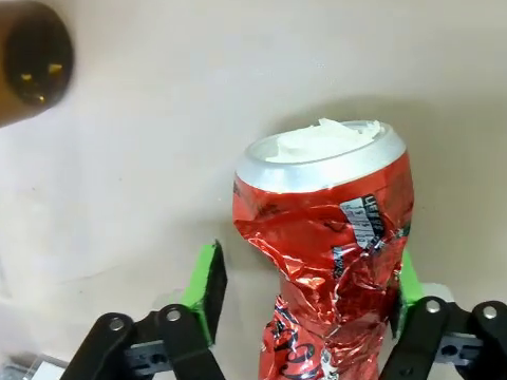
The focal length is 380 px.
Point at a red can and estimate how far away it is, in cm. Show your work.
Location: (323, 247)
Opposite edges: (260, 251), (404, 251)
Size in the image = 404 - 260 = 144 px
True size ~ 4.2 cm
Depth = focal length * true size / size in the image = 380 * 4.2 / 144 = 11.1 cm
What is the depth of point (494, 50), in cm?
12.3
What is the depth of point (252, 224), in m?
0.11
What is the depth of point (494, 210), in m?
0.14
